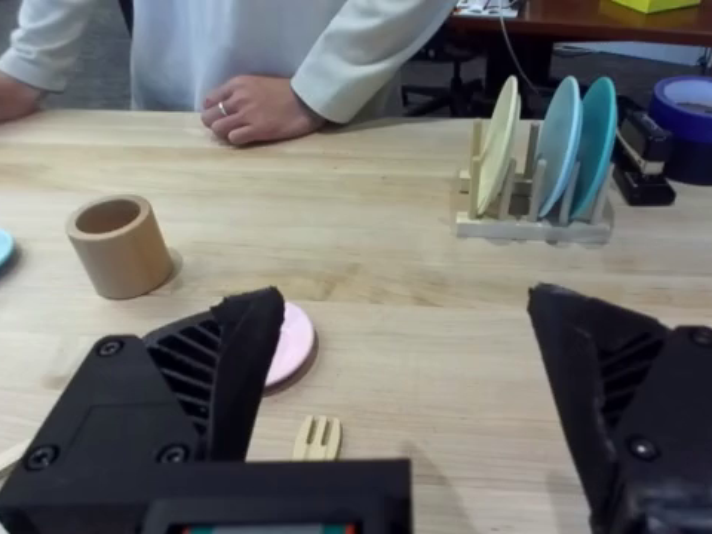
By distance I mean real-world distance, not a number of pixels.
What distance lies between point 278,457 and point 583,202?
286 millimetres

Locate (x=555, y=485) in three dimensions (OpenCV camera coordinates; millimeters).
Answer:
(108, 119, 288)

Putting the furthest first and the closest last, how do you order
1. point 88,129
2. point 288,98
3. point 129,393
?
point 88,129
point 288,98
point 129,393

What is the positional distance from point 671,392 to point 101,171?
586mm

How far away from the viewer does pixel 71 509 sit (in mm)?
105

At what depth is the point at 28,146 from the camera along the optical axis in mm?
636

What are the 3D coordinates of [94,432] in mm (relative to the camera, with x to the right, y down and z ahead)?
(-56, 35, 122)

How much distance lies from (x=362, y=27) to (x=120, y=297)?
1.143ft

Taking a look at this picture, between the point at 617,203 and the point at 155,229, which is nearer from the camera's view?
the point at 155,229

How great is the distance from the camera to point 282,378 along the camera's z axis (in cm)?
34.7

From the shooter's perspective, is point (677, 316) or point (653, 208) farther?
point (653, 208)

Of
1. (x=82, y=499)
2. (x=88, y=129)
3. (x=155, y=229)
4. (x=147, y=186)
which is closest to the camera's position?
(x=82, y=499)

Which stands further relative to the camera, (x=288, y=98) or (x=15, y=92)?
(x=15, y=92)

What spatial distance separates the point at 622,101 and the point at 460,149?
0.579 ft

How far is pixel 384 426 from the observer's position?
1.069 feet

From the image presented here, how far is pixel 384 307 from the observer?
40.1 cm

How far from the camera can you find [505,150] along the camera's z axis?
389mm

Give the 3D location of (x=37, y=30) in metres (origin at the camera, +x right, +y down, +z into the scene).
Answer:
(-0.365, -0.274, 0.656)

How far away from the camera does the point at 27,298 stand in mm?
437

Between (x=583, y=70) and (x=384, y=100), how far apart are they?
92.65 inches

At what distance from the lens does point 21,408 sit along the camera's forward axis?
35.9 centimetres

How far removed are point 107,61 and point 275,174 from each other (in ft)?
11.000

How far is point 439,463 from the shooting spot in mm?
304
